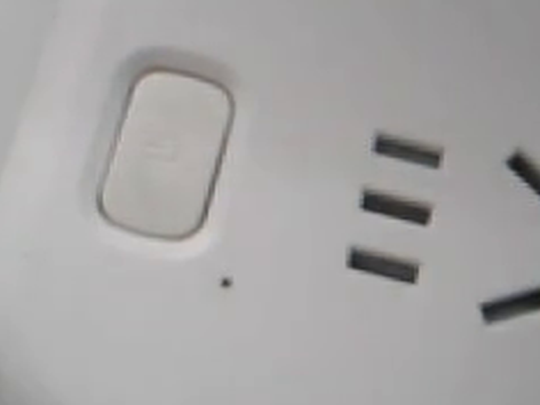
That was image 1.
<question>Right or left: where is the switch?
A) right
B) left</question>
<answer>B) left</answer>
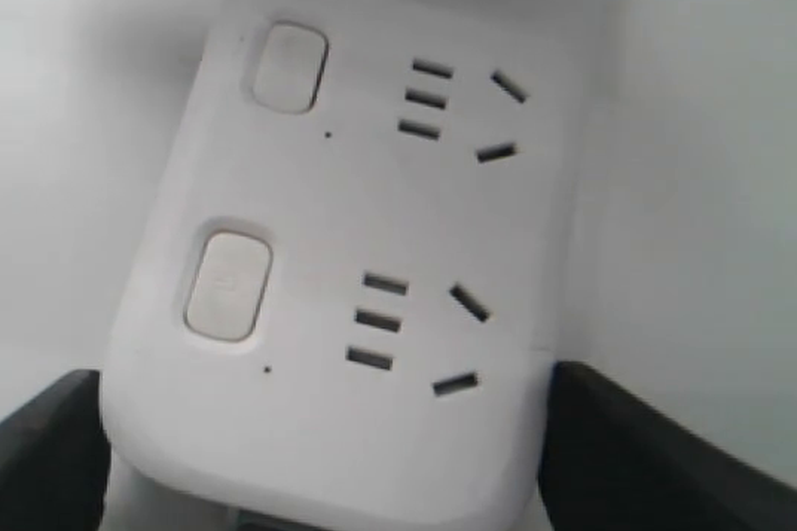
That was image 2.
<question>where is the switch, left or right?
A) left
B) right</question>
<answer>A) left</answer>
